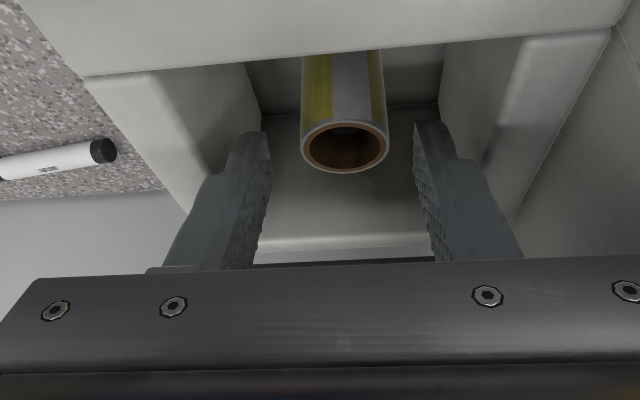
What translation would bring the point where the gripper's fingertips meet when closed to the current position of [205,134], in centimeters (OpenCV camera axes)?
(-4.5, -0.4, -1.4)

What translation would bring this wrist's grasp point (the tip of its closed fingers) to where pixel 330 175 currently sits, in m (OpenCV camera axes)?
(-0.003, 0.006, 0.051)

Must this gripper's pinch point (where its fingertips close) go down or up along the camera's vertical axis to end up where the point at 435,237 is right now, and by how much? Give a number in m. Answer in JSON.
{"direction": "down", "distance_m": 0.028}

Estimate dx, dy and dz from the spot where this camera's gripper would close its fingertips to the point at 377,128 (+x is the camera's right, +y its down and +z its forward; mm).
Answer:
(11, -5, -15)

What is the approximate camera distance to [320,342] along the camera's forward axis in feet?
0.215

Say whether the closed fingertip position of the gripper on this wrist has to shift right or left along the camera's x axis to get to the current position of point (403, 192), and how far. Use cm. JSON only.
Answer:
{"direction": "right", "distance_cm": 3.0}

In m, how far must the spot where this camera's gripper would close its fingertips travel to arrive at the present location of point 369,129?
0.018

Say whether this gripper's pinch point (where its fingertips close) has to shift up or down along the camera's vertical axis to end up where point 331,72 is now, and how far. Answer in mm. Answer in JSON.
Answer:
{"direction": "up", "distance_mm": 26}

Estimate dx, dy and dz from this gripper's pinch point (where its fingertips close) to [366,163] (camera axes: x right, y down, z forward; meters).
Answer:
(0.010, 0.005, 0.002)

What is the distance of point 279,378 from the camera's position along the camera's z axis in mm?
61

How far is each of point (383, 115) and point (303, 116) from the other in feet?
0.090

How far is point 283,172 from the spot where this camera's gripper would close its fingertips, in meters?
0.061

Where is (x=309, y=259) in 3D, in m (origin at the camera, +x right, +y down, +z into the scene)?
(-0.008, 0.044, 0.331)

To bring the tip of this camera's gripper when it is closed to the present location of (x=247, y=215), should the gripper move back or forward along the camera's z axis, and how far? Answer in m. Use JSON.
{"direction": "back", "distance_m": 0.036}

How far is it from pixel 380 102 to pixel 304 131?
0.028m

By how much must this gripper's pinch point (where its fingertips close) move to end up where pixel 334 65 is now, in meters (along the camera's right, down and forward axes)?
(-0.003, -0.029, -0.007)

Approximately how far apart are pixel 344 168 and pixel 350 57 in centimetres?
4.0

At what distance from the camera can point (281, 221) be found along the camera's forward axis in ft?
0.672

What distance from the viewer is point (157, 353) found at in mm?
67

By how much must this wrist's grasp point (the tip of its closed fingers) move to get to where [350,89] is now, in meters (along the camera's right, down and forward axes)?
(0.003, -0.019, -0.013)
